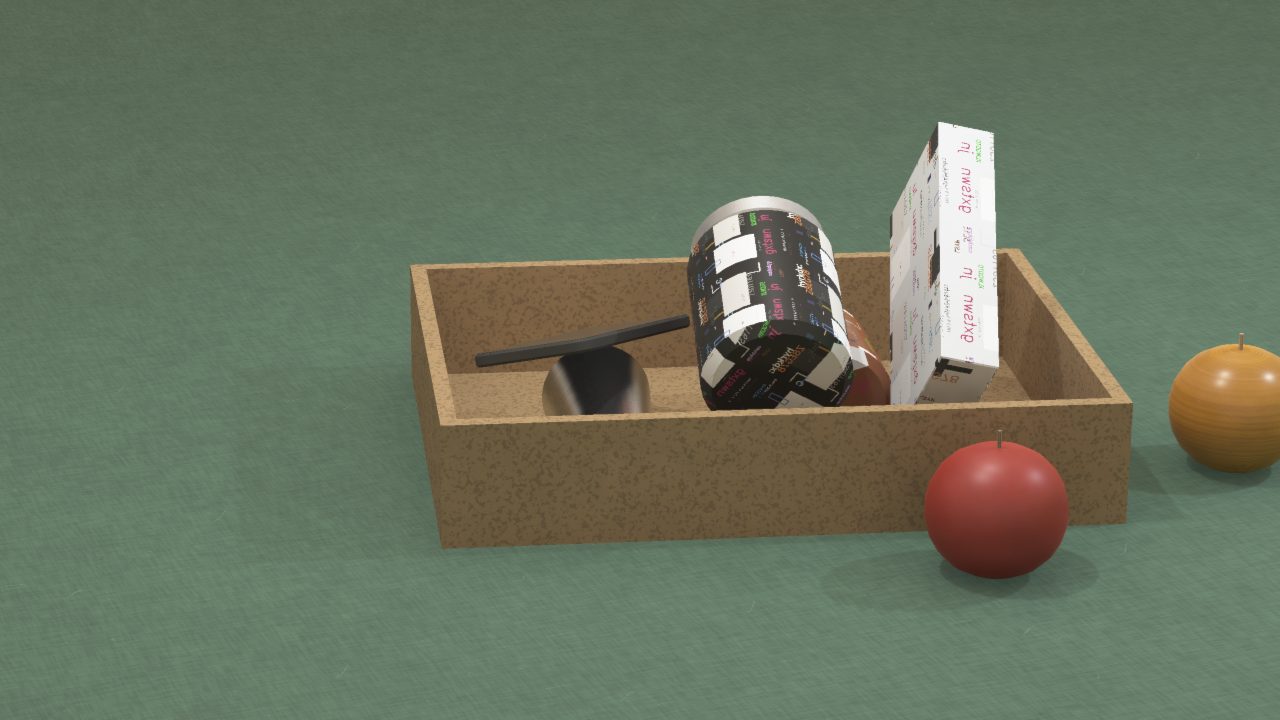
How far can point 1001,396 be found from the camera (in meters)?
2.235

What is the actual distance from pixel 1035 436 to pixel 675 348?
0.339 metres

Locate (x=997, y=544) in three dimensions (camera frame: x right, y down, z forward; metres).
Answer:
(0.197, 0.102, 1.920)

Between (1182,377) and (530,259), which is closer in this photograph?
(1182,377)

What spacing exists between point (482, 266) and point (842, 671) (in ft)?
1.677

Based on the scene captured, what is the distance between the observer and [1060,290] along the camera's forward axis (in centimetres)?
245.4

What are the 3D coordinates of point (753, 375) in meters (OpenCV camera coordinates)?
(0.065, 0.009, 2.011)

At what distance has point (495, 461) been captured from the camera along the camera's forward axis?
6.492ft

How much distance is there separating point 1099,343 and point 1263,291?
174 mm

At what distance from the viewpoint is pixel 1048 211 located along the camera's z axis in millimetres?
2635

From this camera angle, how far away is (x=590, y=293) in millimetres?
2259

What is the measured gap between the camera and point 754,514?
6.589ft

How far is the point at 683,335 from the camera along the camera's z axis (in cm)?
227.7

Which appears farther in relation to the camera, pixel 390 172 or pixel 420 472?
pixel 390 172

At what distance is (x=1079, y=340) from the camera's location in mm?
2119

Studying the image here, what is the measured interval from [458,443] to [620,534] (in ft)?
0.360

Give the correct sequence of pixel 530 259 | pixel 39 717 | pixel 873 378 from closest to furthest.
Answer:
pixel 39 717 < pixel 873 378 < pixel 530 259
